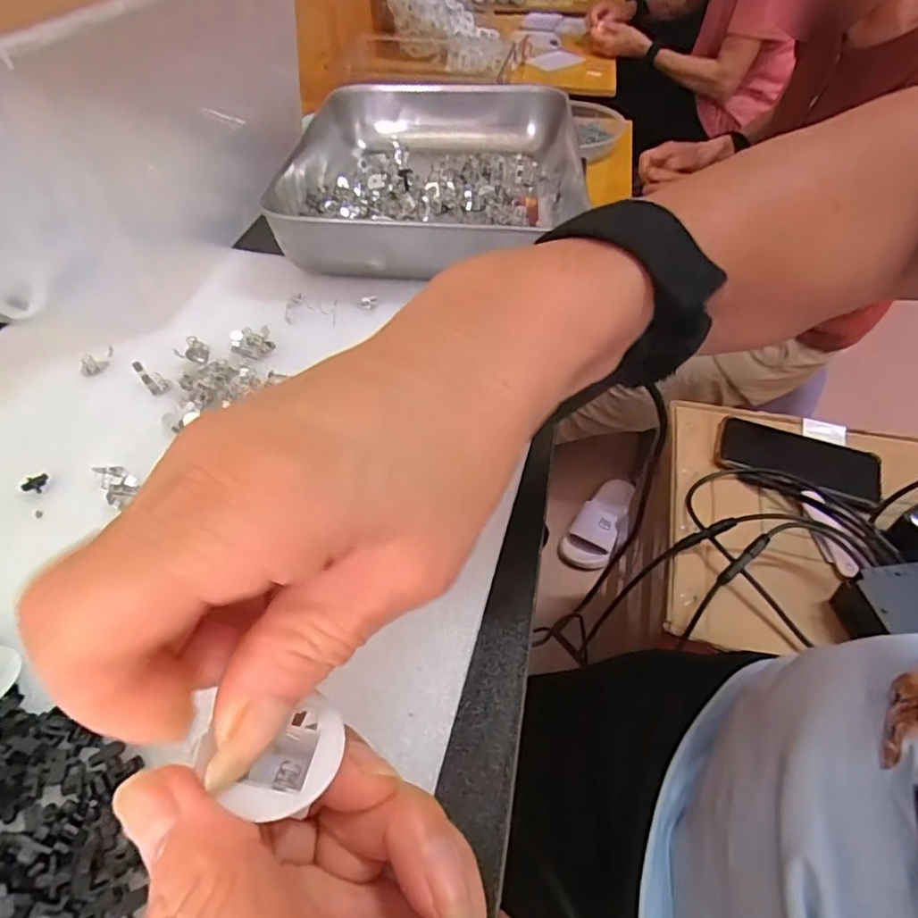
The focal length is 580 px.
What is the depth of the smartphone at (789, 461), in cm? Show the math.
Edges: (719, 438), (881, 482)
True size across the line of sight ≈ 17.5 cm
Size in the image = √((881 - 719)² + (482 - 438)²) = 168 px
Depth = focal length · true size / size in the image = 580 · 17.5 / 168 = 60.4 cm
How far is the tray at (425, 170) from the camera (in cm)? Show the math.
Edges: (261, 203), (589, 203)
True size across the line of sight ≈ 23.8 cm
Size in the image = 589 - 261 = 328 px
Depth = focal length · true size / size in the image = 580 · 23.8 / 328 = 42.1 cm
